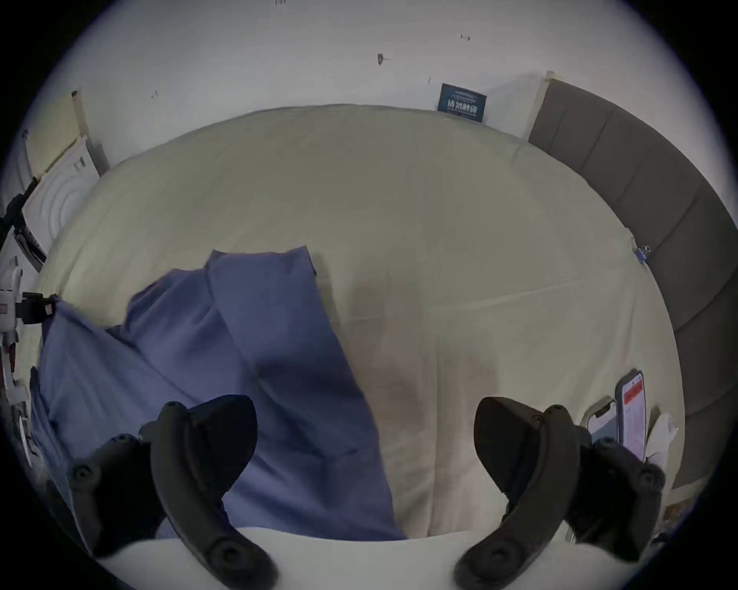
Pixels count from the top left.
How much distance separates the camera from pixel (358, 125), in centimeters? 35.7 centimeters
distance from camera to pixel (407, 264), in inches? 6.2 inches
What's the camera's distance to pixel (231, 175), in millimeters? 227 millimeters
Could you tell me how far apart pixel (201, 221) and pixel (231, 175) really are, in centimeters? 9.8 centimeters
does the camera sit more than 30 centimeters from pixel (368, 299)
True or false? false
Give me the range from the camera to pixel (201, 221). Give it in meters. 0.176 meters
